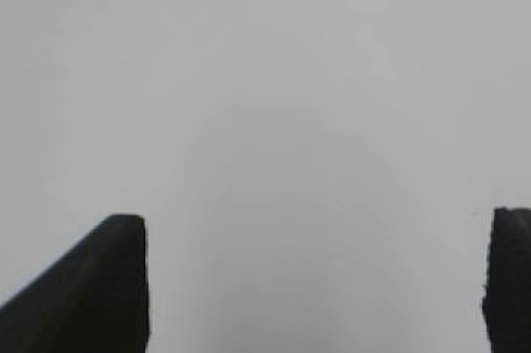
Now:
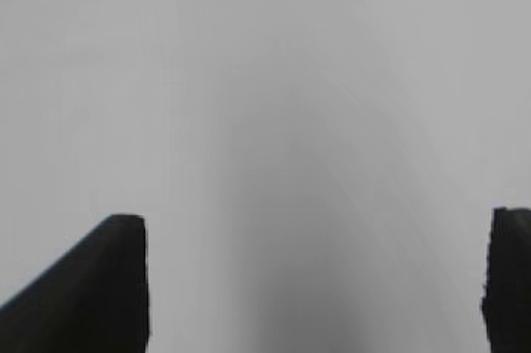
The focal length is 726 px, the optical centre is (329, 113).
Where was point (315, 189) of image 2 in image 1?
[309, 213]
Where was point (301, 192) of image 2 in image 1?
[295, 214]
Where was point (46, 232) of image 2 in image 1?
[40, 216]
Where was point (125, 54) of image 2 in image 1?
[147, 72]
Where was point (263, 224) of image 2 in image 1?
[253, 239]
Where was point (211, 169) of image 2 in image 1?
[211, 182]
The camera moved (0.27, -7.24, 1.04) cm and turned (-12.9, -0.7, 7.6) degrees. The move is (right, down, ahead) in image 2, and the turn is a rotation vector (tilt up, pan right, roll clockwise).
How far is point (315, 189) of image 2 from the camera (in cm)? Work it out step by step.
Match in image 1: (309, 213)
Lens distortion: small
Without the rotation = (309, 213) rotated by (12.9, 0.7, -7.6) degrees = (320, 50)
Disparity in y = 50 - 189 = -139 px
Pixels from centre = 50 - 113 = -63 px
Depth = (focal length * move down - pixels from centre * move ahead) / disparity = (726 * (-7.24) - (-63) * 1.04) / (-139) = (-5256.24 - (-65.52)) / (-139) = -5190.72 / (-139) = 37.3 cm
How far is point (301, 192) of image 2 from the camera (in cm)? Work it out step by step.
Match in image 1: (295, 214)
Lens distortion: small
Without the rotation = (295, 214) rotated by (12.9, 0.7, -7.6) degrees = (307, 53)
Disparity in y = 53 - 192 = -139 px
Pixels from centre = 53 - 113 = -60 px
Depth = (focal length * move down - pixels from centre * move ahead) / disparity = (726 * (-7.24) - (-60) * 1.04) / (-139) = (-5256.24 - (-62.4)) / (-139) = -5193.84 / (-139) = 37.4 cm
